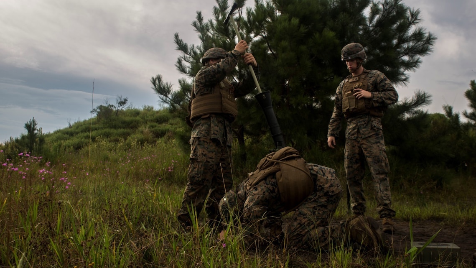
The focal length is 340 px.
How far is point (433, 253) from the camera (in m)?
2.570
